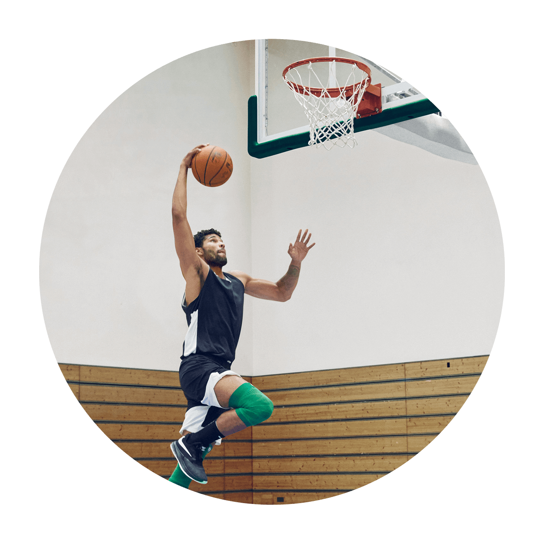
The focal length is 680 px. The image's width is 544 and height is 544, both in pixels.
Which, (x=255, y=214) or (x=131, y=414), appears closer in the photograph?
(x=131, y=414)

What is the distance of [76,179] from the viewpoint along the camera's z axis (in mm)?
6652

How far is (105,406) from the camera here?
21.6ft

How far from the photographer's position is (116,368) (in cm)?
673

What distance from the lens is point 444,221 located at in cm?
697

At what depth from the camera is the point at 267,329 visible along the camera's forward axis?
311 inches

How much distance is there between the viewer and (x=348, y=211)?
755 centimetres

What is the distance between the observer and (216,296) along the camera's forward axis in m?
6.52

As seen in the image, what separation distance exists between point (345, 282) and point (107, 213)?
8.65ft

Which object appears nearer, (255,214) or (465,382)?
(465,382)

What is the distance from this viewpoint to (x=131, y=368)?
6.85 m

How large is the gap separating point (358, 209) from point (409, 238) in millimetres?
690

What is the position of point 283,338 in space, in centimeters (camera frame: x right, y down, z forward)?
(13, 76, 780)

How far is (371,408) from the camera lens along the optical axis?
7137 mm

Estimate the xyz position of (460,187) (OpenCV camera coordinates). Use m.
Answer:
(1.90, -0.85, 6.89)

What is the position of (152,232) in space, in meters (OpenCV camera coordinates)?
(-1.25, -0.41, 7.14)

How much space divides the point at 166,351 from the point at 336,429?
2001mm

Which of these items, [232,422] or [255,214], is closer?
[232,422]

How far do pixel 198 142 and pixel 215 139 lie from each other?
21 cm

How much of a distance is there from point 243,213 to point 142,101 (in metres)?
1.74

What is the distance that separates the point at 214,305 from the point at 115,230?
4.32 ft
